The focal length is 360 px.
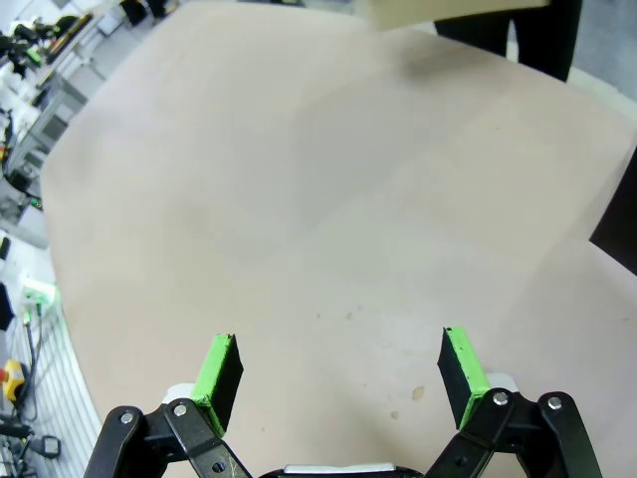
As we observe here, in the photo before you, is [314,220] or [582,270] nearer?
[582,270]

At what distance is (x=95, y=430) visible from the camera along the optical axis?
0.521 m

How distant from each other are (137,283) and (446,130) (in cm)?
37.3

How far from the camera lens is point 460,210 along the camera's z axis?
0.901 ft

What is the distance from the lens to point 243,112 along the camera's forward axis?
0.434 meters

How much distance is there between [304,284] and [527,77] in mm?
301

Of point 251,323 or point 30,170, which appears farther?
point 30,170

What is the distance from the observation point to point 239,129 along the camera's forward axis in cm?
42.3

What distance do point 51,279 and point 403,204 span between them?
826 millimetres

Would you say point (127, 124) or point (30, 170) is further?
point (30, 170)

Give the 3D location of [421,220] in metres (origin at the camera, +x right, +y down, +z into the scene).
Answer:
(0.083, -0.022, 0.285)

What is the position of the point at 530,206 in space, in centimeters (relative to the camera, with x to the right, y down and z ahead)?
(16.7, -3.2, 25.2)

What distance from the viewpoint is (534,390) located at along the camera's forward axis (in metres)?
0.202

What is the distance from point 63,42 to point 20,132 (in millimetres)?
578

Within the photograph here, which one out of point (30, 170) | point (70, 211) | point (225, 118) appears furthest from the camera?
point (30, 170)

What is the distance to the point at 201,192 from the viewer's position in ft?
1.324

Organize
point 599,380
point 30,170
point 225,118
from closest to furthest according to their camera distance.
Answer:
point 599,380 → point 225,118 → point 30,170

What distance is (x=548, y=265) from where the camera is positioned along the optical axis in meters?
0.230

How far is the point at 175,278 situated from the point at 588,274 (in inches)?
15.13

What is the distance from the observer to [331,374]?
26.4 centimetres

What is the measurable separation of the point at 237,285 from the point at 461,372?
25.7 cm

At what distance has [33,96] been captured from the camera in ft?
6.297

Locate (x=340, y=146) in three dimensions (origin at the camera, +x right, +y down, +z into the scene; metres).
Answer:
(0.022, -0.099, 0.347)
